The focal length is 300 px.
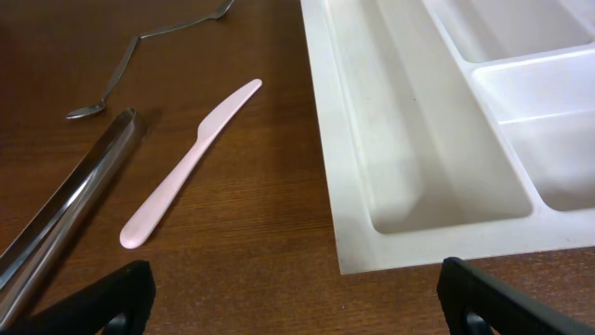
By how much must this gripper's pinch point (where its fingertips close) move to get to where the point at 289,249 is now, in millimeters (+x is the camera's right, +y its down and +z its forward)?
(-5, 19, 100)

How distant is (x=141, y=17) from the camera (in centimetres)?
37.9

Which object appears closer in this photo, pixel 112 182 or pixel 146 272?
pixel 146 272

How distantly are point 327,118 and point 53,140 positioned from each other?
273 mm

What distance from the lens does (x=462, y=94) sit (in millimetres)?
189

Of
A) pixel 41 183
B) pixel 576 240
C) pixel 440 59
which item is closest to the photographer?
pixel 576 240

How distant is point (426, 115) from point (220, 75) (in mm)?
192

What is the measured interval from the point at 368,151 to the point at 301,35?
0.514ft

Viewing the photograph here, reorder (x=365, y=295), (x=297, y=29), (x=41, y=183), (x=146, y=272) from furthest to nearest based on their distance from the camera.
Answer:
(x=297, y=29)
(x=41, y=183)
(x=365, y=295)
(x=146, y=272)

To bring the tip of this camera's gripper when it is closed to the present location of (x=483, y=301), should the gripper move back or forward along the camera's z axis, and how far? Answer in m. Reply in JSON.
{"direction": "back", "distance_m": 0.022}

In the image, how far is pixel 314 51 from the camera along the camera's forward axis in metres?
0.211

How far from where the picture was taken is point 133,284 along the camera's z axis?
8.4cm

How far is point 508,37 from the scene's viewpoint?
0.812ft

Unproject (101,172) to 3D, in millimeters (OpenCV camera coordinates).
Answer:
(-155, 3, 235)

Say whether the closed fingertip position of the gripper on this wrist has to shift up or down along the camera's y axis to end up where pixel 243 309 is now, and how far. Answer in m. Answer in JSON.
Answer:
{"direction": "down", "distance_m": 0.051}

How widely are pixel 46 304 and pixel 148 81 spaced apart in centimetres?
21.1

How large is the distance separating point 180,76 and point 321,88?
17.8 cm

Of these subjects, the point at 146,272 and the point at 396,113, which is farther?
the point at 396,113

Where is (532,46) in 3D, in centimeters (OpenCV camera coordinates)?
(17.6, -9.2, 22.5)

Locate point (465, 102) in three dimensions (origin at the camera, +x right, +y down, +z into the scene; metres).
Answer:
(0.103, -0.041, 0.186)

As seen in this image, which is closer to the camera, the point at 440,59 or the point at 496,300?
the point at 496,300

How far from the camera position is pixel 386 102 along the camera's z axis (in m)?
0.242

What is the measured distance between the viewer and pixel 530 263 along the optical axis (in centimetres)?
16.9

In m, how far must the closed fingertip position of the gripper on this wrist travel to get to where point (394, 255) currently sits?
0.068

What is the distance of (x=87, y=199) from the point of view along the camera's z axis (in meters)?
0.227

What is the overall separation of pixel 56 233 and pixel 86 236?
19 millimetres

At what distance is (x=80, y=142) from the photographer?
10.95 inches
